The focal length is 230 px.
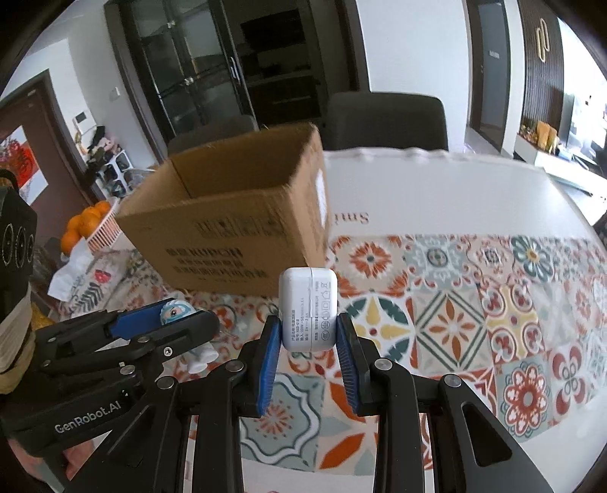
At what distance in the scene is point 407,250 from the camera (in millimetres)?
290

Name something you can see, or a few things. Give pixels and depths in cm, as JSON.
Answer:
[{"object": "white charger", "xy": [308, 311], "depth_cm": 11.0}]

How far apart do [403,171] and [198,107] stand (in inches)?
60.01

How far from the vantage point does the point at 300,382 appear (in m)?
0.209

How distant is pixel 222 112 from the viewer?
1.259 metres

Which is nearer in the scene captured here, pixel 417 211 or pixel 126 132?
pixel 417 211

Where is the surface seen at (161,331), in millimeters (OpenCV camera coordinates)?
(-75, 36, 100)

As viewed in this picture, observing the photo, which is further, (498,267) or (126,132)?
(126,132)

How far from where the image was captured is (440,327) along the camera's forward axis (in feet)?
0.705

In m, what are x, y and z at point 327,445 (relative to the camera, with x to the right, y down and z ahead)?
(0.018, 0.167, 0.163)

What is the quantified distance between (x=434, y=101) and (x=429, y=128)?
0.094m

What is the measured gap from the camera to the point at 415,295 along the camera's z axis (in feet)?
0.805

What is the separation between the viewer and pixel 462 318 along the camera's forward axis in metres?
0.213

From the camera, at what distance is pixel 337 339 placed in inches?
4.26

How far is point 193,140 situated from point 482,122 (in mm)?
3728

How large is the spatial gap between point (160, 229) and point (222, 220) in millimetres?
83

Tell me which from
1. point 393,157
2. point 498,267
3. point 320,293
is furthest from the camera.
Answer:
point 393,157

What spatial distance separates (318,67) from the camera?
109.3 cm
